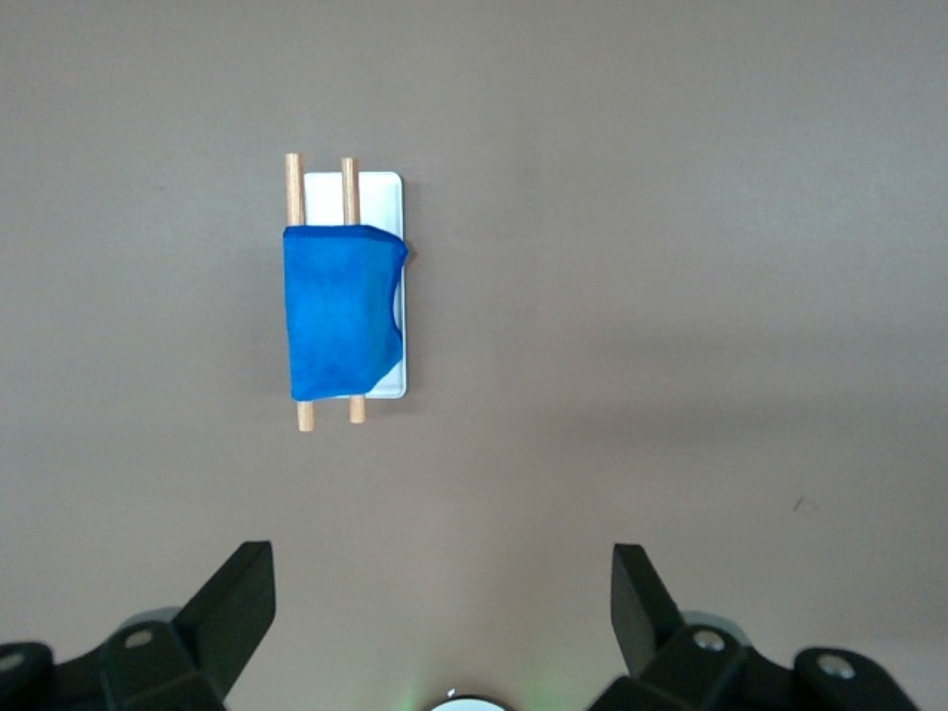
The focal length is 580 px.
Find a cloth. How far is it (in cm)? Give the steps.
Position in the image: (341, 270)
Endpoints: (345, 225), (345, 394)
Apparent span = 394 − 225 = 169 px
Actual span ≈ 15.0 cm
Distance = focal length × actual span / apparent span = 580 × 15.0 / 169 = 51.5 cm
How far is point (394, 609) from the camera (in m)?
0.687
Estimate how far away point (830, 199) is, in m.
0.597
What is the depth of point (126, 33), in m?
0.590
